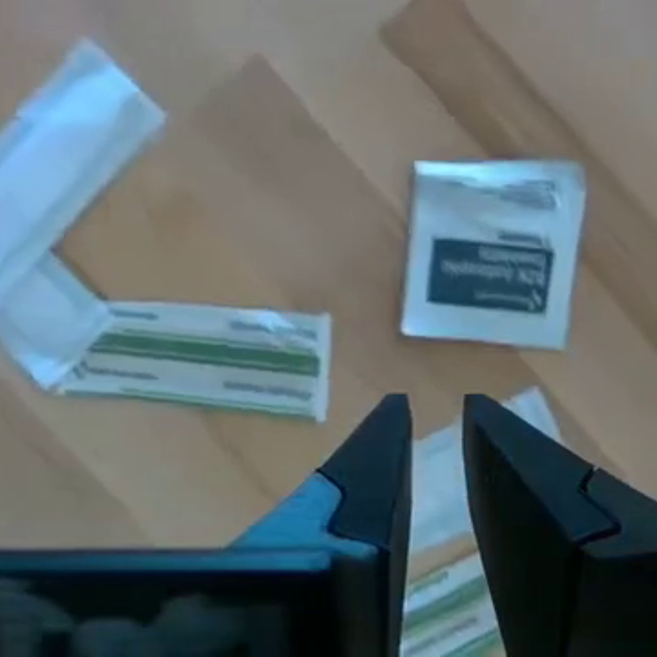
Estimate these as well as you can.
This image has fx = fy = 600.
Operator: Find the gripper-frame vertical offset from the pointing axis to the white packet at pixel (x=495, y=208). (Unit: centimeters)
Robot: Up 2.5 centimeters.
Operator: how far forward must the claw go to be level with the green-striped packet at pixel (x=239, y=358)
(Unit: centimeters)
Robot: Approximately 7.9 centimeters.
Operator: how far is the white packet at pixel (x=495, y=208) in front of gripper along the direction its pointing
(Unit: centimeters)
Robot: Approximately 8.6 centimeters.
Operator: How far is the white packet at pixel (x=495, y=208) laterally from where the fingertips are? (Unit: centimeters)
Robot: Right 2.1 centimeters.
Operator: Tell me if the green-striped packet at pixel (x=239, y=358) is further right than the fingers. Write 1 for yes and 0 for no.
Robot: 0
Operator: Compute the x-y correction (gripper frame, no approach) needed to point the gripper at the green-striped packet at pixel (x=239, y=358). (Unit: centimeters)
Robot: Left 5.9 centimeters, then down 2.2 centimeters.
